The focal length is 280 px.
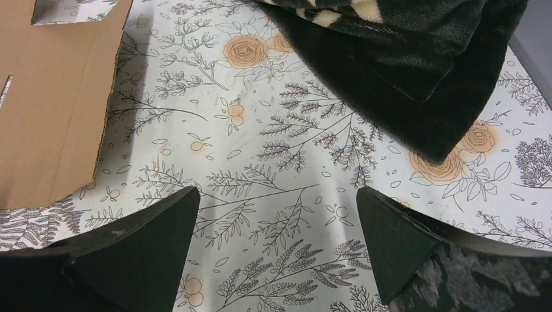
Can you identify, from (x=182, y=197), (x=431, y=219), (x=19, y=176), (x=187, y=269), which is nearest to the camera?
(x=431, y=219)

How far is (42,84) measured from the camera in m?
0.236

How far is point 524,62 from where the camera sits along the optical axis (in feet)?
0.828

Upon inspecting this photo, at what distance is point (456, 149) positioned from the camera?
213 millimetres

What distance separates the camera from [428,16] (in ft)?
0.720

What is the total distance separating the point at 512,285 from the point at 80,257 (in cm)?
8.8

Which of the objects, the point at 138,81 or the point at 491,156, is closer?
the point at 491,156

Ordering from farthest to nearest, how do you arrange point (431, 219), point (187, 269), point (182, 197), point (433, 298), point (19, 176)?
point (19, 176)
point (187, 269)
point (182, 197)
point (431, 219)
point (433, 298)

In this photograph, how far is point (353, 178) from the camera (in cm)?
20.3

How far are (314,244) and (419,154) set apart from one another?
10.6 cm

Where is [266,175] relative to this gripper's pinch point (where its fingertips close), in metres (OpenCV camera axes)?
(-0.008, -0.007, 0.054)

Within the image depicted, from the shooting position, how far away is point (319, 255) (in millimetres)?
180

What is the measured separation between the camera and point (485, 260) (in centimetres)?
5.8

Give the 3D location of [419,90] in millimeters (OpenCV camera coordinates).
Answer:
(114, -56, 227)

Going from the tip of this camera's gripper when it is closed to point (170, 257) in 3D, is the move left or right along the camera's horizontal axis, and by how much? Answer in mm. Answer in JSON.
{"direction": "left", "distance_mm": 43}

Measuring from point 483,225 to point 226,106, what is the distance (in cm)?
20.5

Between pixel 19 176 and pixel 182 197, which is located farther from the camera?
pixel 19 176

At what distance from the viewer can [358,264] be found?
7.02 inches

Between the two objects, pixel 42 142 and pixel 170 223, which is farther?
pixel 42 142

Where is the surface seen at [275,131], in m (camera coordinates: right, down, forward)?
(-0.002, -0.021, 0.219)

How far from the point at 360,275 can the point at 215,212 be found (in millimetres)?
103

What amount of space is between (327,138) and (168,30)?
18.3cm

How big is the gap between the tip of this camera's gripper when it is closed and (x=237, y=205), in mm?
54

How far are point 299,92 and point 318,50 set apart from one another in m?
0.044

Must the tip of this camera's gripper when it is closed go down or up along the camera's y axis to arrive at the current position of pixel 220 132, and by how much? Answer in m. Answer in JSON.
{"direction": "up", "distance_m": 0.039}

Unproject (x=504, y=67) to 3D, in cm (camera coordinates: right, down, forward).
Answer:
(20.2, -8.2, 24.8)

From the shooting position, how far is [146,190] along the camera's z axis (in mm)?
198
